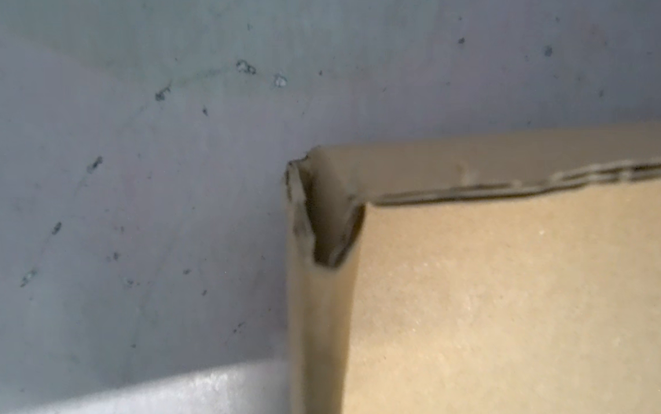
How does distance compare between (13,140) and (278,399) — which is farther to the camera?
(278,399)

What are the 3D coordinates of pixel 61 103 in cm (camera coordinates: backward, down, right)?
(-8.5, -2.2, -6.1)

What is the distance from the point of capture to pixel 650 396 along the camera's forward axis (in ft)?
0.46

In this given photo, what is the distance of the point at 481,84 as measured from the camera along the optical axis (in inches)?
4.66

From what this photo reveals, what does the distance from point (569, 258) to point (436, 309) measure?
0.141ft

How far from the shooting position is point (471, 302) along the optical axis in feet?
0.38

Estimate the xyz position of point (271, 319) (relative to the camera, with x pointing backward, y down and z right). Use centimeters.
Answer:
(-11.1, 3.0, -1.7)

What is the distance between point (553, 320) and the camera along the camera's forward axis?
0.12 m

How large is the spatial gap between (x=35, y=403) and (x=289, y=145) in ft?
0.30

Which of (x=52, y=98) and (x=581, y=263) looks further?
(x=581, y=263)

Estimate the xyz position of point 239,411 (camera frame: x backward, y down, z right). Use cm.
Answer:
(-11.4, 5.7, -2.7)

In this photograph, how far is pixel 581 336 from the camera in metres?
0.12

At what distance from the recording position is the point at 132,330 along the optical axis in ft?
0.33

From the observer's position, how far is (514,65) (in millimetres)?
121

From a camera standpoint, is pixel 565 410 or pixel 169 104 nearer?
pixel 169 104

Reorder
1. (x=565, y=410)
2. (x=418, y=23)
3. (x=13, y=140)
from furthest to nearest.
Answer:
(x=565, y=410) > (x=418, y=23) > (x=13, y=140)

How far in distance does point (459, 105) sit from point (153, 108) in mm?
84

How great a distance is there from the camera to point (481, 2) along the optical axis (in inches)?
4.47

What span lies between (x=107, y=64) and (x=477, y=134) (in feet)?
0.33

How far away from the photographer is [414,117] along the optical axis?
113 millimetres

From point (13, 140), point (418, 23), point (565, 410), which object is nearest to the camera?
point (13, 140)

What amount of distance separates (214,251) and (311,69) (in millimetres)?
51

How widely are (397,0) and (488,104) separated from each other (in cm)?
4.0
